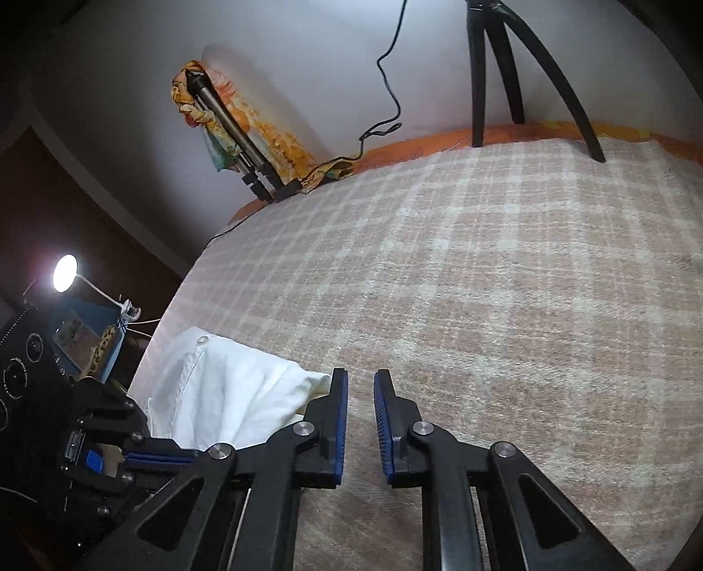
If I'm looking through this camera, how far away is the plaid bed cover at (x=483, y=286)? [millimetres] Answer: 136 millimetres.
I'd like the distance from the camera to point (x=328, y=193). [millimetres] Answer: 334 millimetres.
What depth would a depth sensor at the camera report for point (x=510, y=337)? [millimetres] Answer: 111 millimetres.
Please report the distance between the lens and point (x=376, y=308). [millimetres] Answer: 174 millimetres.
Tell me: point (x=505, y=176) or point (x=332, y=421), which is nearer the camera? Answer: Point (x=332, y=421).
